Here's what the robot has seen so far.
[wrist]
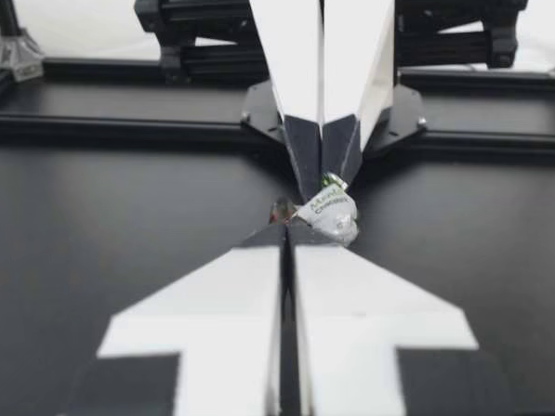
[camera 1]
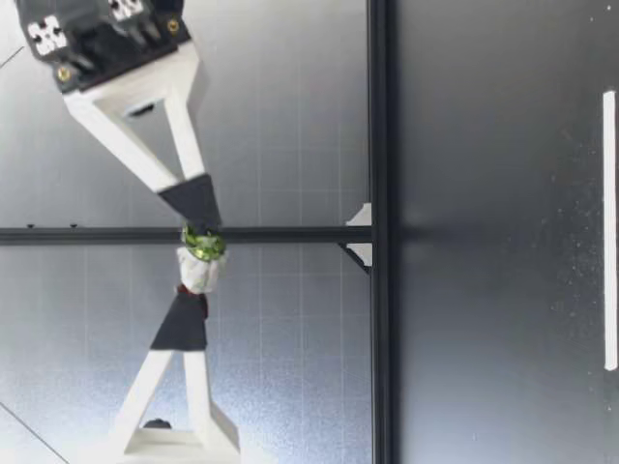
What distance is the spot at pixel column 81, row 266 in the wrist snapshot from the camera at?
48.1 centimetres, roughly.
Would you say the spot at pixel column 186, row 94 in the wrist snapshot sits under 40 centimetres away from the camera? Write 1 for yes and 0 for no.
0
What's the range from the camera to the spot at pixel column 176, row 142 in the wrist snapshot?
64.2 centimetres, roughly.
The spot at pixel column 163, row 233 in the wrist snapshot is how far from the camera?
51.4 centimetres or so.
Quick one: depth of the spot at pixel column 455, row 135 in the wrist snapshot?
Roughly 61.3 centimetres.
